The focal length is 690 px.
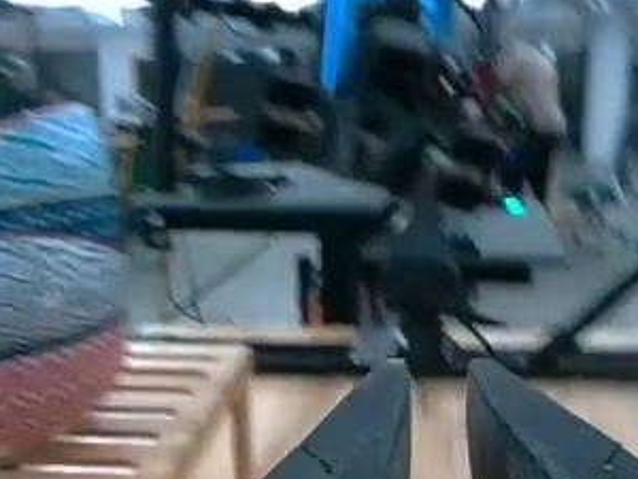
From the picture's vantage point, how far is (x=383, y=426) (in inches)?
3.11

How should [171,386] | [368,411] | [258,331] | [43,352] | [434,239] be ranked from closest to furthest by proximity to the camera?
[368,411] < [43,352] < [171,386] < [434,239] < [258,331]

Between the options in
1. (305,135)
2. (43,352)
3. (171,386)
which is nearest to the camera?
(43,352)

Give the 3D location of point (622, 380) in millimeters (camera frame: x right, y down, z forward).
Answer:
(357, 165, 779)

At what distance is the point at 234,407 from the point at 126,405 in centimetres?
9.1

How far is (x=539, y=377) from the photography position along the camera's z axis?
79.5 cm

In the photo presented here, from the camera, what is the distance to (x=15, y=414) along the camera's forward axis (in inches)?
11.56

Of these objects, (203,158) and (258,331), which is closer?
(258,331)

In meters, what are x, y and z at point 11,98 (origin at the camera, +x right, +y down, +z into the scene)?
(-1.881, -0.860, 4.439)

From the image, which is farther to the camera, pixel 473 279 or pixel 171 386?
pixel 473 279

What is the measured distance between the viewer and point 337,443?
0.245ft

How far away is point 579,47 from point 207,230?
4.325 meters

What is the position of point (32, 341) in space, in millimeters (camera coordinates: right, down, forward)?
(-117, 42, 291)

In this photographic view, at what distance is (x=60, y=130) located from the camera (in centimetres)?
30.8

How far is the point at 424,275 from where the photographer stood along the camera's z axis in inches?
31.04

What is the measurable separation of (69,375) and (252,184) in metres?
1.083

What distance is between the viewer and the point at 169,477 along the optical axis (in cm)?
30.5

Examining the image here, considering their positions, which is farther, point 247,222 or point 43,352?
point 247,222

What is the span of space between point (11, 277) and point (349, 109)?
11.41 inches

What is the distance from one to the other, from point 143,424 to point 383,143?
25.9cm

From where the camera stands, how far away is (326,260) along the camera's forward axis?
4.115 feet

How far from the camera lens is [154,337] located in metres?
0.940

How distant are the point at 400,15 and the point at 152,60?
2.919ft
